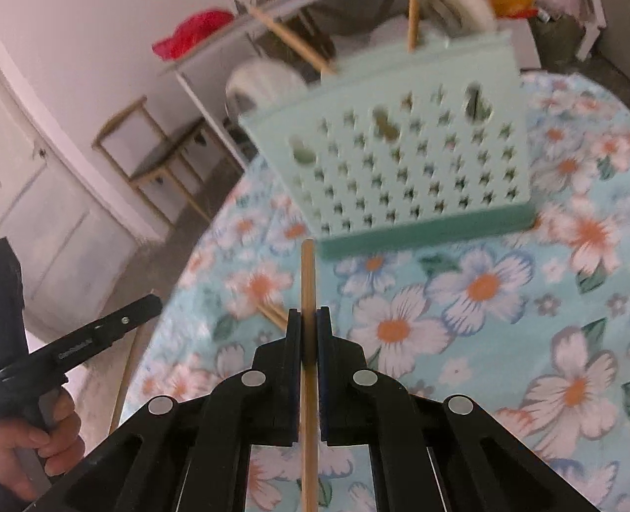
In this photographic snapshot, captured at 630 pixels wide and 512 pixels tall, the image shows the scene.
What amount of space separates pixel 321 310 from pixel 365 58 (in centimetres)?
18.6

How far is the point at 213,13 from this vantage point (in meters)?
0.841

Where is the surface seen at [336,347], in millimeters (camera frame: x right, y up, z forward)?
(7, -30, 96)

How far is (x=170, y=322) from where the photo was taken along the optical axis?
29.5cm

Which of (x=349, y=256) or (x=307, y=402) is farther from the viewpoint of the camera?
(x=349, y=256)

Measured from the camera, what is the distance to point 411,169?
0.603 ft

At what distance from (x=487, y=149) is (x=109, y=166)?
5.359 feet

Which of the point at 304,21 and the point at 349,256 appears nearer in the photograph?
the point at 349,256

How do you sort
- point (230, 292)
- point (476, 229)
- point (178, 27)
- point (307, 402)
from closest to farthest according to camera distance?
point (307, 402) < point (476, 229) < point (230, 292) < point (178, 27)

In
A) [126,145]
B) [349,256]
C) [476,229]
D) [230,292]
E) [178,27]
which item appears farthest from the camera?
[126,145]

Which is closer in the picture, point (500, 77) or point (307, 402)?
point (307, 402)

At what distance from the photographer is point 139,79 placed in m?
1.293

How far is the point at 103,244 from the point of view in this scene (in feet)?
4.836

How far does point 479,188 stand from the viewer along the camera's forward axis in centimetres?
18.0

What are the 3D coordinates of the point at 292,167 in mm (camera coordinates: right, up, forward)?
(-16, 62, 205)

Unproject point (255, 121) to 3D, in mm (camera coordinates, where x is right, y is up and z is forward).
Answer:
(-39, 88, 182)

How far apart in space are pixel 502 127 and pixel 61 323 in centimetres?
197.3

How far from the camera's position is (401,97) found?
14.9cm

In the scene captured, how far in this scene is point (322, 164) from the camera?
0.650 ft

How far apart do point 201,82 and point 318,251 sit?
1914 mm

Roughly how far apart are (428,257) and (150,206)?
5.063 feet

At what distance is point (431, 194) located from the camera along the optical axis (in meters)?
0.195

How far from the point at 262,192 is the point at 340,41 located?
122.0 centimetres
